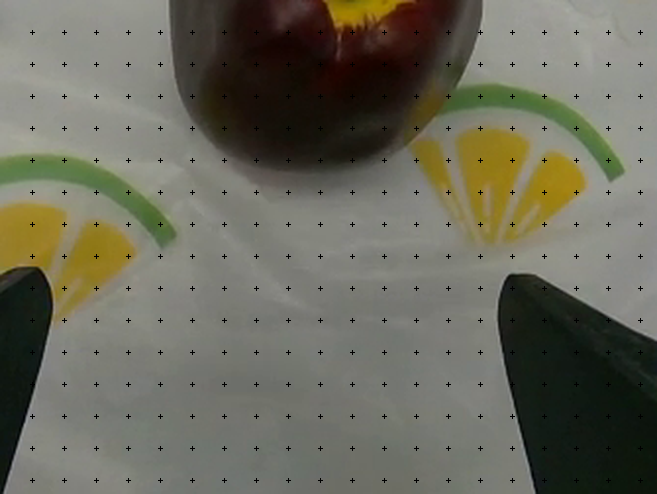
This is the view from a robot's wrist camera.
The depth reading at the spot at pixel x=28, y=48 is 22cm.
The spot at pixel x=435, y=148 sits 24cm from the camera.
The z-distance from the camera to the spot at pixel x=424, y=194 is 24cm.
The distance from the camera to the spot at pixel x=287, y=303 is 23cm.
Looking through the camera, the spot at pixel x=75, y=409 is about 22cm away.
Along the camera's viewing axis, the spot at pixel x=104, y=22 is 23cm out.
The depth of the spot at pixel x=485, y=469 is 24cm.
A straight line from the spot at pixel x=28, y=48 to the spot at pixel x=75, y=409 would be 11cm long.
